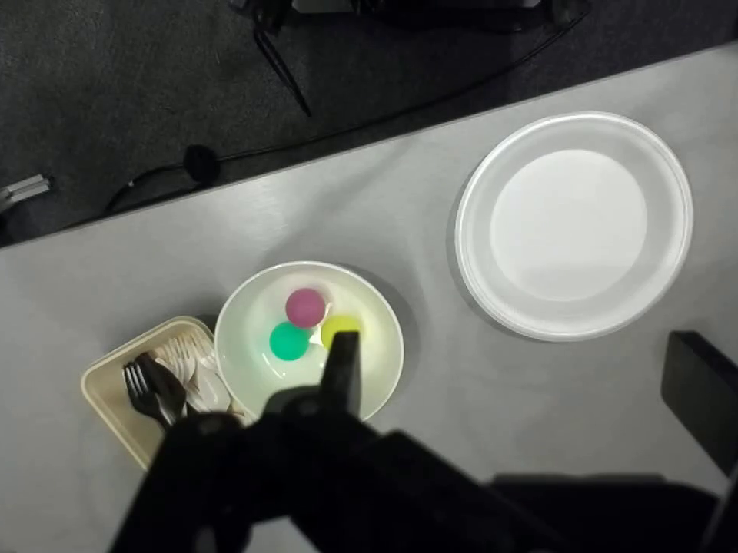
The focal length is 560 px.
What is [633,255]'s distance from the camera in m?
0.551

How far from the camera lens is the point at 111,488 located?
680mm

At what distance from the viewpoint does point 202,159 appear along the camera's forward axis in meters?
1.327

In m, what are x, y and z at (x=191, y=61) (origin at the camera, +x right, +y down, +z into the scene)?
(-0.397, -0.483, 1.290)

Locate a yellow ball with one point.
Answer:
(339, 324)

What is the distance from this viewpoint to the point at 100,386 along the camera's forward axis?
60.6cm

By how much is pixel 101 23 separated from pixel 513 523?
1.472 meters

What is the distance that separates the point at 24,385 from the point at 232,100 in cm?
84.7

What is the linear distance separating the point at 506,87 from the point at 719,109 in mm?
770

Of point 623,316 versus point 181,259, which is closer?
point 623,316

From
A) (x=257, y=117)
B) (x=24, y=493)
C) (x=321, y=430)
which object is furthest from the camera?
(x=257, y=117)

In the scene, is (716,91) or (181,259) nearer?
(716,91)

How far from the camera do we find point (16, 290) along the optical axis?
0.614 metres

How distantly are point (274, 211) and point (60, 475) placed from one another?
1.352 feet

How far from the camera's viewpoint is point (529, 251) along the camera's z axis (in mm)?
560

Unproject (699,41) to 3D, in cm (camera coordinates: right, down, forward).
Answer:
(70.9, -50.5, 117.6)

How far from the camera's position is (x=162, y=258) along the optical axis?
0.590 m

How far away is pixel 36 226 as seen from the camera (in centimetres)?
142.3

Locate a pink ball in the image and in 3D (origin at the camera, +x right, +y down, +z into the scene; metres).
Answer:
[305, 306], at (-0.061, 0.029, 0.549)
